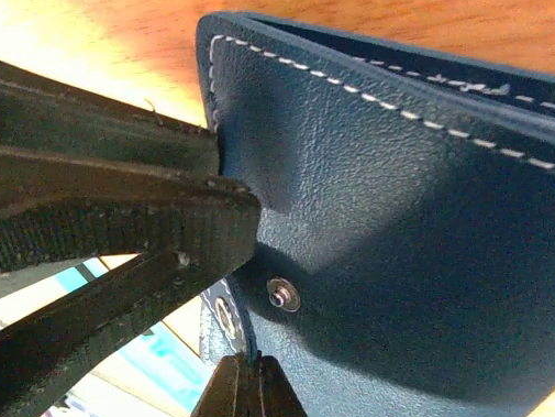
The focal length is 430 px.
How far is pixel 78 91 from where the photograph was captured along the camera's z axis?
70mm

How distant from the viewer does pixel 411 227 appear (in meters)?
0.07

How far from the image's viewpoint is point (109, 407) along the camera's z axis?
1.141ft

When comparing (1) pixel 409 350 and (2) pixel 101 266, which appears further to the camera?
(2) pixel 101 266

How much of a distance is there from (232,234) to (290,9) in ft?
0.13

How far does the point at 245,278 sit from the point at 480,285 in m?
0.05

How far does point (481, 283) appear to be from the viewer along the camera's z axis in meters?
0.06

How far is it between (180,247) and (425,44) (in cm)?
4.9

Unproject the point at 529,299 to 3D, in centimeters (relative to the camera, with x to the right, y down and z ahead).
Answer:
(3.4, 1.2, 6.1)

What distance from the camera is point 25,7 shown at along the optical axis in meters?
0.11

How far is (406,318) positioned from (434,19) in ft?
0.16

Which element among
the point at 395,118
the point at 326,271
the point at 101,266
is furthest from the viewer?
the point at 101,266

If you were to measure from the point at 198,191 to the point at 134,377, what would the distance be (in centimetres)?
23.3

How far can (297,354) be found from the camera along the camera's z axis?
0.10 metres

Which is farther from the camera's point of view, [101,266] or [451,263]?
[101,266]

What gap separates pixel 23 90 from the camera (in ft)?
0.21

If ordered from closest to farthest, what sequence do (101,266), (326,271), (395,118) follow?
(395,118) → (326,271) → (101,266)

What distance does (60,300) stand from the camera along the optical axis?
0.07 m

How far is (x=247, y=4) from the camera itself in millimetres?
78

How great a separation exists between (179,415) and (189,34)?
0.23 m

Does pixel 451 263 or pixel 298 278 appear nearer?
pixel 451 263

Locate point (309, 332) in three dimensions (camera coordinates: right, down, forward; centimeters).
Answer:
(0.7, 2.7, 9.3)

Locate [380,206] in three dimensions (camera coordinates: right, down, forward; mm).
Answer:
(16, 0, 67)
